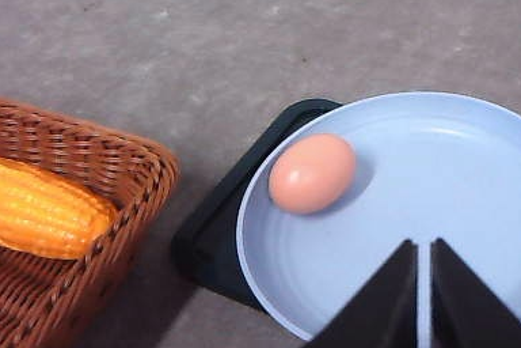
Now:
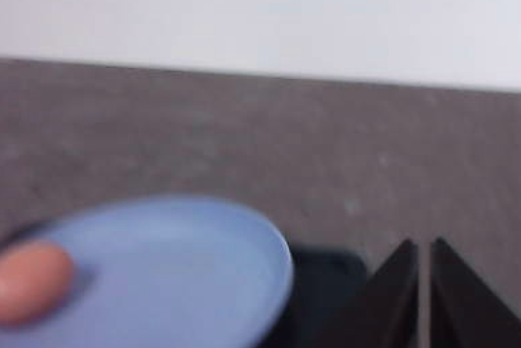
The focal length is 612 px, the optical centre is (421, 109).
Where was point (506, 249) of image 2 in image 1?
out of view
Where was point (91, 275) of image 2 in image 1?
[371, 167]
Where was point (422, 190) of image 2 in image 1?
out of view
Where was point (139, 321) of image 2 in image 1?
[421, 230]
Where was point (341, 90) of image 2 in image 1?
out of view
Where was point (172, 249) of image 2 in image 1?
[445, 150]
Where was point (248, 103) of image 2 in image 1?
out of view
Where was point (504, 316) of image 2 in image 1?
on the gripper
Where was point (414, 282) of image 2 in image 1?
on the gripper
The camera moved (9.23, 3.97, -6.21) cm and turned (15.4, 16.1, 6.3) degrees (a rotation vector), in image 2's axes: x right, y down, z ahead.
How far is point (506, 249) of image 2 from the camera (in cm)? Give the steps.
In image 1: out of view, so can't triangulate
Depth ~ 48.8 cm
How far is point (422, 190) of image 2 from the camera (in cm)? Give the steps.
In image 1: out of view, so can't triangulate
Depth ~ 55.7 cm
